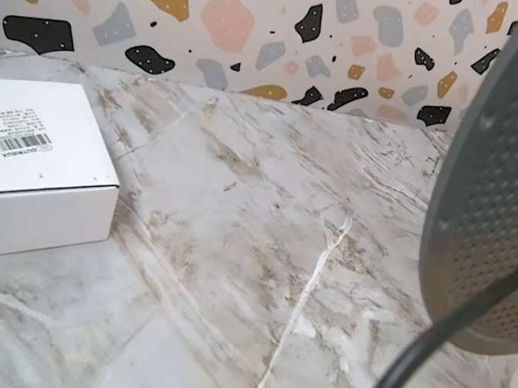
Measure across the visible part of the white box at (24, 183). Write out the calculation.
True span: about 10.1 cm
Edge pixels: (10, 80), (33, 249)
Apparent span = sqrt((33 - 10)^2 + (249 - 80)^2) = 171 px
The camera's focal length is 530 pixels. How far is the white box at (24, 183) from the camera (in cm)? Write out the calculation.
Distance from the camera = focal length * true span / apparent span = 530 * 10.1 / 171 = 31.3 cm
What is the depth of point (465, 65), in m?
0.709
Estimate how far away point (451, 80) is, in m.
0.718
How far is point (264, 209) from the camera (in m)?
0.441
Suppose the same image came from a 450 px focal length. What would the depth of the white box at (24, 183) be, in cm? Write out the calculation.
Distance from the camera = focal length * true span / apparent span = 450 * 10.1 / 171 = 26.6 cm
